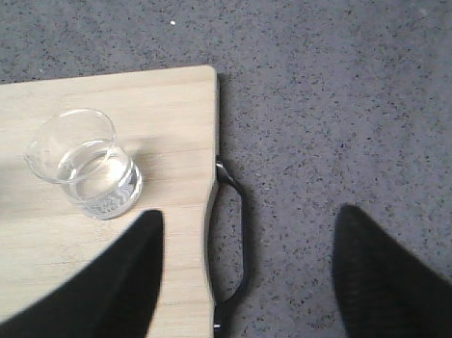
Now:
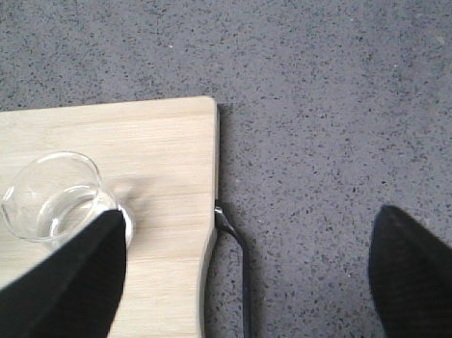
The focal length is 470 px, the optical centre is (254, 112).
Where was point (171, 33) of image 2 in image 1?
[172, 11]
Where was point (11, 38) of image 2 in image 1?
[23, 18]
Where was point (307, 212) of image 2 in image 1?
[300, 166]
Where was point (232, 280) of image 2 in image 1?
[233, 225]
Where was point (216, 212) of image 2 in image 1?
[217, 166]
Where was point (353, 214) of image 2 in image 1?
[341, 166]
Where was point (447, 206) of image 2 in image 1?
[426, 158]
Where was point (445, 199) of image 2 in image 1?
[424, 152]
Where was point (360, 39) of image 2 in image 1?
[349, 12]
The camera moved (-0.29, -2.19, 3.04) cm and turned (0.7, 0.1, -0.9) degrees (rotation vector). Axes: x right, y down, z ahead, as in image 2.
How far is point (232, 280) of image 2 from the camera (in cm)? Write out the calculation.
Same point in image 1: (233, 225)
Lens distortion: small
With the camera's turn undone = (233, 225) rotated by (-0.7, -0.1, 0.9) degrees = (230, 231)
Parallax in y = 231 - 280 = -49 px
Pixels from centre = 231 - 112 = 119 px
Depth = (focal length * move down - pixels from centre * move ahead) / parallax = (470 * (-2.19) - 119 * 3.04) / (-49) = (-1029.3 - 361.76) / (-49) = -1391.06 / (-49) = 28.4 cm
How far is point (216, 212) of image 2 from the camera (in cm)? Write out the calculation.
Same point in image 1: (217, 166)
Lens distortion: small
With the camera's turn undone = (217, 166) rotated by (-0.7, -0.1, 0.9) degrees = (215, 171)
Parallax in y = 171 - 212 = -41 px
Pixels from centre = 171 - 112 = 59 px
Depth = (focal length * move down - pixels from centre * move ahead) / parallax = (470 * (-2.19) - 59 * 3.04) / (-41) = (-1029.3 - 179.36) / (-41) = -1208.66 / (-41) = 29.5 cm
